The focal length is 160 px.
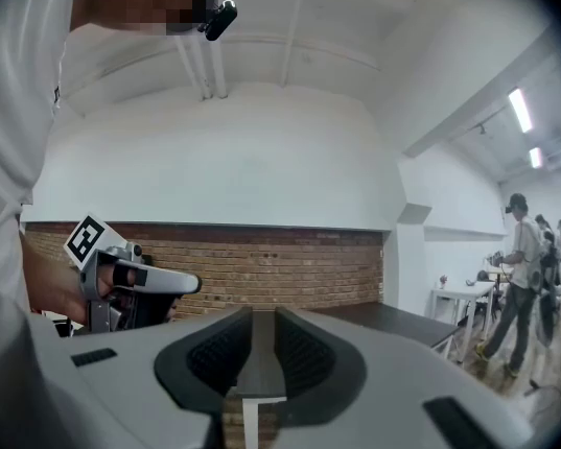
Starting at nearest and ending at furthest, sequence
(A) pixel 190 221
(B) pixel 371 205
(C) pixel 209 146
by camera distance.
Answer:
(A) pixel 190 221
(C) pixel 209 146
(B) pixel 371 205

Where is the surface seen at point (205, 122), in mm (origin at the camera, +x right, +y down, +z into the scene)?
(-679, -966, 1235)

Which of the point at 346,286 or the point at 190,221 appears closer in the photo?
the point at 190,221

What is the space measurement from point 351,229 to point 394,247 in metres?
0.465

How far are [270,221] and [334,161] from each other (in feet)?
2.634

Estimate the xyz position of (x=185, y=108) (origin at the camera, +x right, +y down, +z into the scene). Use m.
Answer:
(-0.942, -1.223, 1.245)

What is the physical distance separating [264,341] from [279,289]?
1.701 ft

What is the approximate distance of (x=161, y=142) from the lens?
1134 millimetres

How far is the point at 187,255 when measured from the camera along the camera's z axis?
112.9 cm

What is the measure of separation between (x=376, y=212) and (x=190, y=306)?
5.781ft

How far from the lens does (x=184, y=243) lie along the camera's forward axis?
3.748 ft

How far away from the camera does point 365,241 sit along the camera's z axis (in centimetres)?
138.3

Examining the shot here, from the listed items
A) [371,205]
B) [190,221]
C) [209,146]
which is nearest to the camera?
[190,221]

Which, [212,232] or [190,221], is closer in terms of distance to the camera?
[190,221]

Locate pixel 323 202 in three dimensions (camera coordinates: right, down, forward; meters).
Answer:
(0.340, -0.178, 1.240)

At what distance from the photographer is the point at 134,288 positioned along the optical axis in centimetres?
13.3

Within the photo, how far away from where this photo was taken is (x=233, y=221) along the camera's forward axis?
1103mm

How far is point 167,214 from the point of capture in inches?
40.72

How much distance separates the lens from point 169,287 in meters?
0.153

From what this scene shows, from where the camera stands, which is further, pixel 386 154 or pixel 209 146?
pixel 386 154

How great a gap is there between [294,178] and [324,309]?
1.081 metres

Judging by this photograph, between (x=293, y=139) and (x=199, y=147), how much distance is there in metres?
0.822

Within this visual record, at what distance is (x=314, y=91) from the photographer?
1533 millimetres
